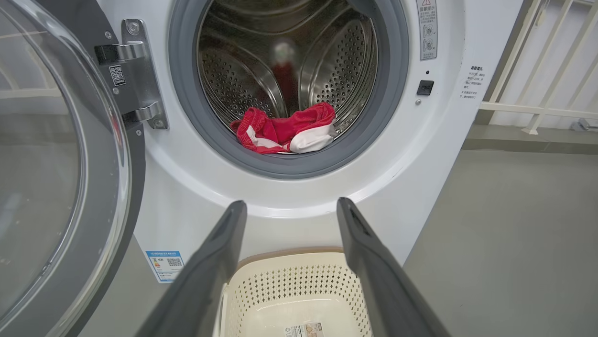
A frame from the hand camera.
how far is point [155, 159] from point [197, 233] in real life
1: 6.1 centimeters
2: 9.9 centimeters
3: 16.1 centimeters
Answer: 3
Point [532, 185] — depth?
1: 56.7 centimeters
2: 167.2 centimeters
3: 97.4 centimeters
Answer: 3
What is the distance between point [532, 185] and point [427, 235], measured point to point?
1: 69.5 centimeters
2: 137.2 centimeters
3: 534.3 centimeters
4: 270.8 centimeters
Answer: 1
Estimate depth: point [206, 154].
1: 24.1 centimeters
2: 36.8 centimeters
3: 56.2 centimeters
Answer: 2
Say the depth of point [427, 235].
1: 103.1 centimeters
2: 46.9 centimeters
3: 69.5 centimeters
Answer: 3
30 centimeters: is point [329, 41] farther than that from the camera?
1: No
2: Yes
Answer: 2
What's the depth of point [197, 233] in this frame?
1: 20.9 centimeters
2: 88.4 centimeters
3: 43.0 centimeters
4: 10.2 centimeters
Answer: 3
